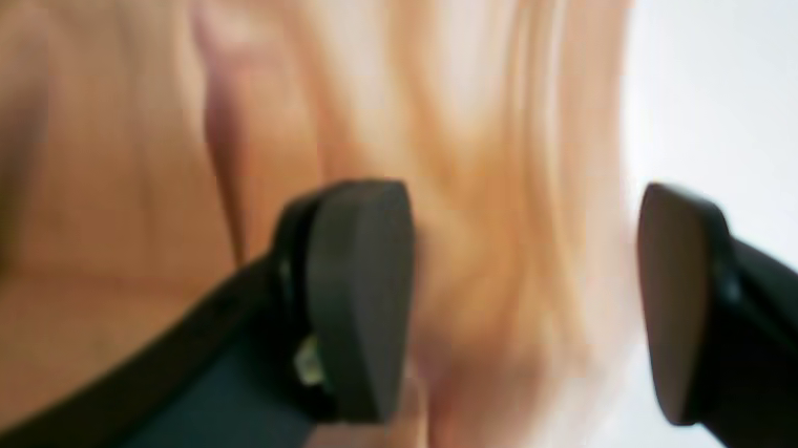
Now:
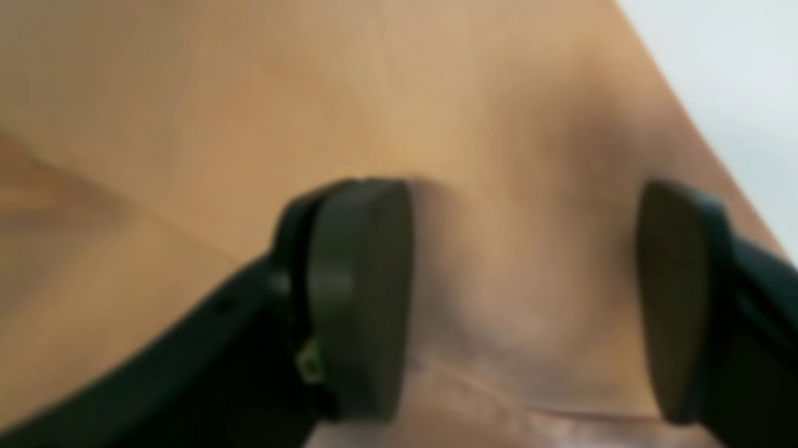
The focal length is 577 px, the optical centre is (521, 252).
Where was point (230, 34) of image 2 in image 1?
out of view
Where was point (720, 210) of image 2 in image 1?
on the gripper
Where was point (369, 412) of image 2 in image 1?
on the gripper
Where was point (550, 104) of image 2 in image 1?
out of view
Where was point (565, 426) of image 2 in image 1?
out of view
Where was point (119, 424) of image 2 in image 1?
on the gripper
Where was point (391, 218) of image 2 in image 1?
on the gripper
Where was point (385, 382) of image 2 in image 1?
on the gripper
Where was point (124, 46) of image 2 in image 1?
out of view
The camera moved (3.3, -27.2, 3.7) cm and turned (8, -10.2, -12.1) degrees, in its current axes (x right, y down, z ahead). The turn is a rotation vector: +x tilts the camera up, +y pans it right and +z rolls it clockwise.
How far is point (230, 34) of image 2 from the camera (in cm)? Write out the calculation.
Match in image 1: out of view, so can't triangulate
Estimated depth ≈ 14.8 cm
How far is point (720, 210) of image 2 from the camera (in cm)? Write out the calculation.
Match in image 1: it moves with the camera, so can't triangulate
Estimated depth ≈ 8.5 cm
